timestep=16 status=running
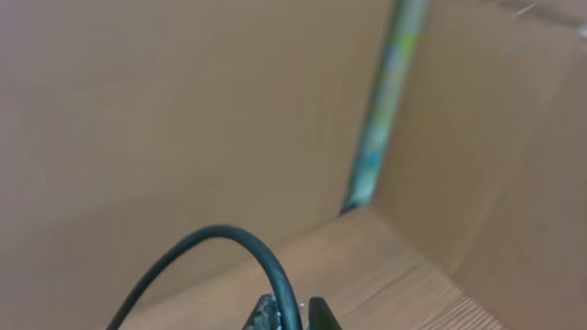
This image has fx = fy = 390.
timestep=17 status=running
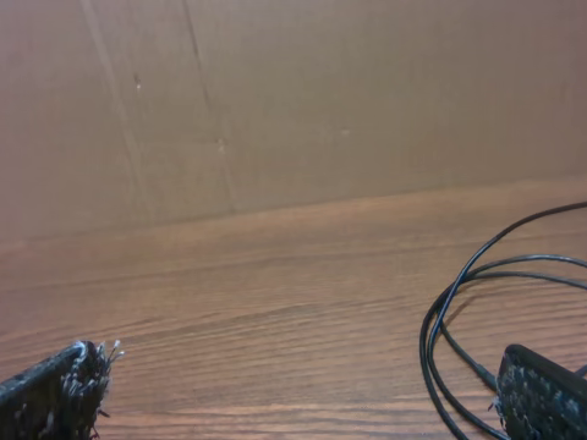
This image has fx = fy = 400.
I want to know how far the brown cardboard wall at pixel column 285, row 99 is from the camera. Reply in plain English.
The brown cardboard wall at pixel column 285, row 99 is at a depth of 22.7 inches.
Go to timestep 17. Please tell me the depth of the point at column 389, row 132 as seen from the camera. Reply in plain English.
The point at column 389, row 132 has a depth from the camera of 23.0 inches.
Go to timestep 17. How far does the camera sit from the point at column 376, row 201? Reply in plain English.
Along the camera's viewing axis, the point at column 376, row 201 is 24.0 inches out.
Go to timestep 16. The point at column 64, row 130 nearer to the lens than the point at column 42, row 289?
Yes.
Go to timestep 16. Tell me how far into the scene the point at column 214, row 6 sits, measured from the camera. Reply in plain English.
As far as I can tell, the point at column 214, row 6 is 16.3 inches from the camera.
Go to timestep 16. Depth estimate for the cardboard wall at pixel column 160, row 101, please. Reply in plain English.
The range from the camera to the cardboard wall at pixel column 160, row 101 is 17.1 inches.
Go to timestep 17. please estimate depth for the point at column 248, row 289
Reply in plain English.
The point at column 248, row 289 is at a depth of 18.0 inches.
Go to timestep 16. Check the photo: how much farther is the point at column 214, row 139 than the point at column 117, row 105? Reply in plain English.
Depth-wise, the point at column 214, row 139 exceeds the point at column 117, row 105 by 3.9 inches.
